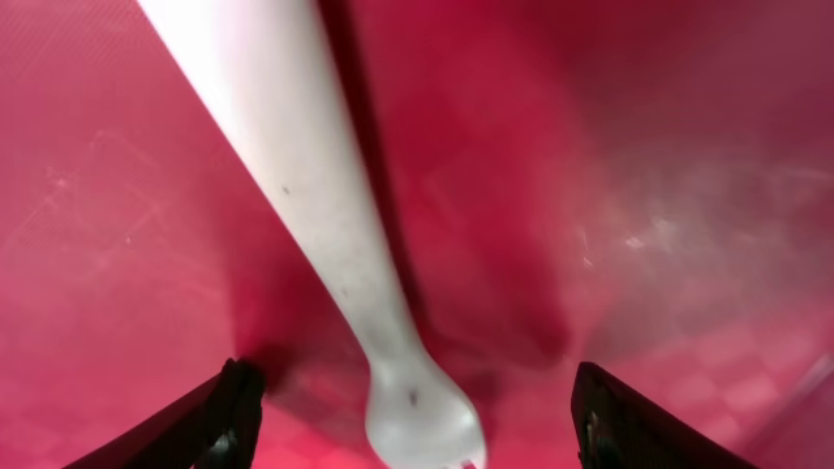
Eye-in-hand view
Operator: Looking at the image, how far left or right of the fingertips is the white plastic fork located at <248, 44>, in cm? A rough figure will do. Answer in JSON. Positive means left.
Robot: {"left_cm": 2}
